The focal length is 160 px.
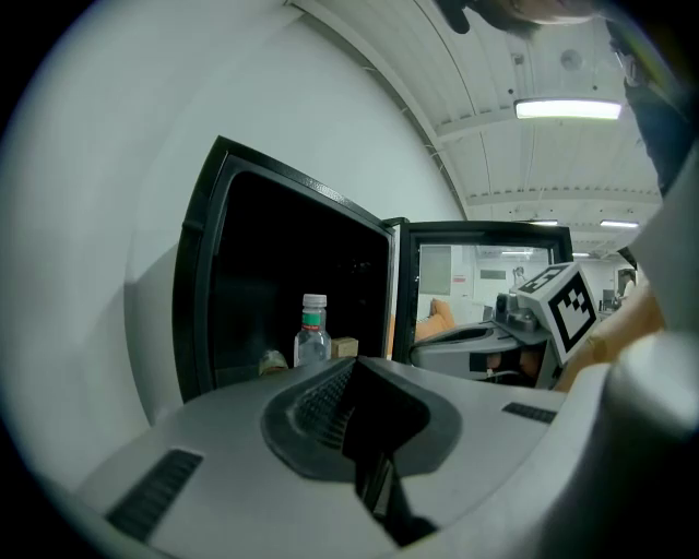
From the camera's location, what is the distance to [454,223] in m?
0.300

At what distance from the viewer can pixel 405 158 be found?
1240 millimetres

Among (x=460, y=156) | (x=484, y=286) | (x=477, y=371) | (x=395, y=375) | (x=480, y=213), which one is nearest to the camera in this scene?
(x=395, y=375)

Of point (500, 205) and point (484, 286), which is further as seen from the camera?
point (500, 205)

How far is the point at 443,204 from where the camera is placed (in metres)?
2.126

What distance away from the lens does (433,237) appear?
0.328 metres

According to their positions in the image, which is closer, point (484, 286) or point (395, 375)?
point (395, 375)

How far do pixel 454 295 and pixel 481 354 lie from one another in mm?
223

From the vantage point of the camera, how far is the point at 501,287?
276mm

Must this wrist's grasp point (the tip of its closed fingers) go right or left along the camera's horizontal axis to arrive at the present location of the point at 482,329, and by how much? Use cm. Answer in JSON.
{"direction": "right", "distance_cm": 14.1}

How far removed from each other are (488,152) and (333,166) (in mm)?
2548

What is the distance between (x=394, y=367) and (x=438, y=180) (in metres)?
2.673

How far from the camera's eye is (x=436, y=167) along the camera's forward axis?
1989mm

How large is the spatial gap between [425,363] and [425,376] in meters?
0.095

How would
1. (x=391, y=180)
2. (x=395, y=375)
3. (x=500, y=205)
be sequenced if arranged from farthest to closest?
(x=500, y=205) → (x=391, y=180) → (x=395, y=375)

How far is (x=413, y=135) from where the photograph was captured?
4.674ft

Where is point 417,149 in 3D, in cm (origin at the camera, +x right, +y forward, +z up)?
(69.9, 148.4, 142.6)

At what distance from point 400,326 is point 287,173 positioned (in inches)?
13.23

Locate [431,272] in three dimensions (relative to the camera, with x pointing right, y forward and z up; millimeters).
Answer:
(169, 340, 12)

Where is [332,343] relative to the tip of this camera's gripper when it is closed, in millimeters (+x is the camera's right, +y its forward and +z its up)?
(-55, 227, -87)

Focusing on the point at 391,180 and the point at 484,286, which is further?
the point at 391,180

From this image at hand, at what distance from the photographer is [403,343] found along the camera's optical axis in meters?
0.328

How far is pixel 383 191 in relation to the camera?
3.237ft

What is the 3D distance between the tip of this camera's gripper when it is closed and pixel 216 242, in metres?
0.179

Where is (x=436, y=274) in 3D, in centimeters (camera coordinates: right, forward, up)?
(17.7, 33.6, 0.7)

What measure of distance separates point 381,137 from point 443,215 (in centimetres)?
155.9

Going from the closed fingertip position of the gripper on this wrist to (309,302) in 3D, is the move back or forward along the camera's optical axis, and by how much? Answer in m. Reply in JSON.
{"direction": "forward", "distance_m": 0.155}
